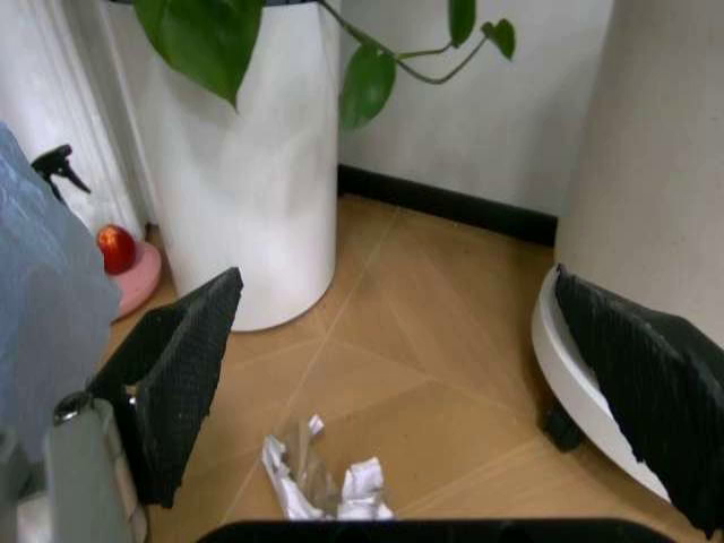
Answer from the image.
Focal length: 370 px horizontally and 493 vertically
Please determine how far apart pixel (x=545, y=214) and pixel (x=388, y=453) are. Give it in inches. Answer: 24.0 in
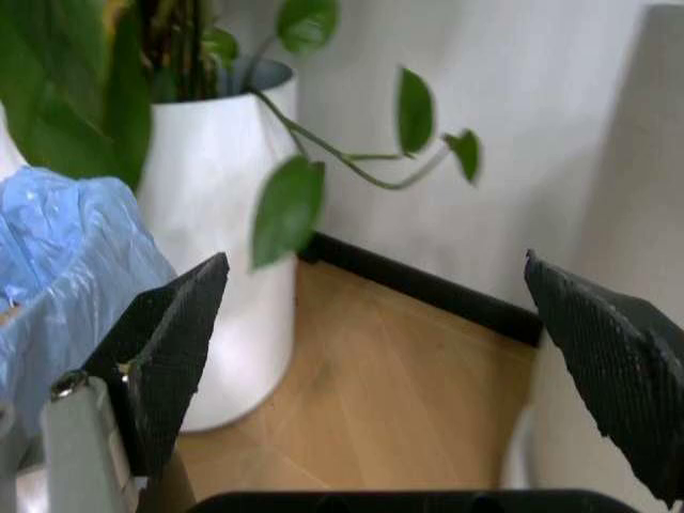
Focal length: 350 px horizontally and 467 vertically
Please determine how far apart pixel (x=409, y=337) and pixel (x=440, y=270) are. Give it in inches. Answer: 5.8 in
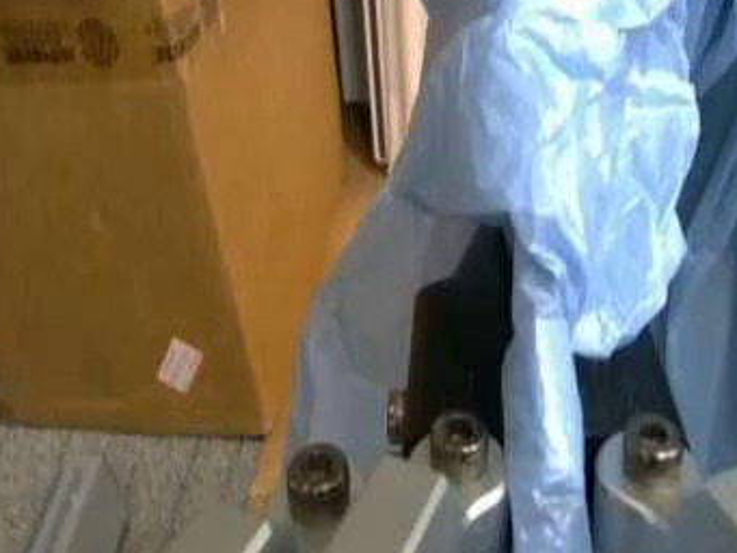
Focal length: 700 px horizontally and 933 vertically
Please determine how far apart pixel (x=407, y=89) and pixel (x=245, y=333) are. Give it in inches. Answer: 12.3 in
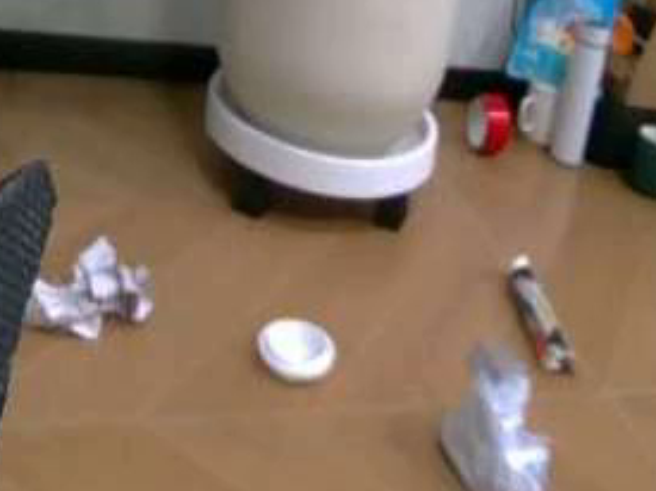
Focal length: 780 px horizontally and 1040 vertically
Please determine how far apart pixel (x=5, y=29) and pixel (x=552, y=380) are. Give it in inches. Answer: 43.6 in
